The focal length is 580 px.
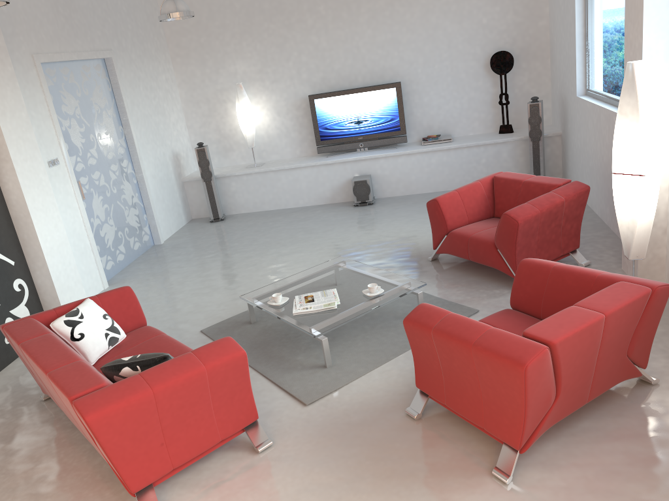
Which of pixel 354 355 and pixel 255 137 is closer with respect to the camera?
pixel 354 355

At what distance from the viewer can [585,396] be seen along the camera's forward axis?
3067 millimetres

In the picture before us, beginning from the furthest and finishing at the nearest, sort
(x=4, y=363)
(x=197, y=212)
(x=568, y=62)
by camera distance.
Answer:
(x=197, y=212) → (x=568, y=62) → (x=4, y=363)

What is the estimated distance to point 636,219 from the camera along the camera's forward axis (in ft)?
13.1

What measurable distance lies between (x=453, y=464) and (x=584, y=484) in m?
0.64

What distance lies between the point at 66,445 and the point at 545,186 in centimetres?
433

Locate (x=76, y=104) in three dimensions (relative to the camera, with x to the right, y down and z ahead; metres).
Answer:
(-2.91, -1.64, 6.52)

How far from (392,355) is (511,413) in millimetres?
1435

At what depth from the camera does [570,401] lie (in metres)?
2.99

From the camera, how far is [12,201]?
519 centimetres

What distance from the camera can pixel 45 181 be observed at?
17.9ft

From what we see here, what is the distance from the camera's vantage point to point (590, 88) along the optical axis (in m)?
6.67

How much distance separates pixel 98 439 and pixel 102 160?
4.85m

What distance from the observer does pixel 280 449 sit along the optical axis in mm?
3401

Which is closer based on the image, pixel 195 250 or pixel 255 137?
pixel 195 250

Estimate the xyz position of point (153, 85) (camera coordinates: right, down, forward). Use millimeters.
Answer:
(-2560, -2338, 8212)

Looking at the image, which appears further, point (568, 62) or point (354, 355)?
point (568, 62)

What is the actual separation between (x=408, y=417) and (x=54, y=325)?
2433 millimetres

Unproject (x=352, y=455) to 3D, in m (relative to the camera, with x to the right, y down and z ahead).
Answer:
(0.10, 1.15, 3.26)

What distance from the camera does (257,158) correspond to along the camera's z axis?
30.2ft

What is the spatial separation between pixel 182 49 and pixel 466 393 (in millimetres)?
7452

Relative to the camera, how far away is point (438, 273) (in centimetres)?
552

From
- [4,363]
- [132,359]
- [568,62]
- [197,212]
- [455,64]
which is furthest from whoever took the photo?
[197,212]
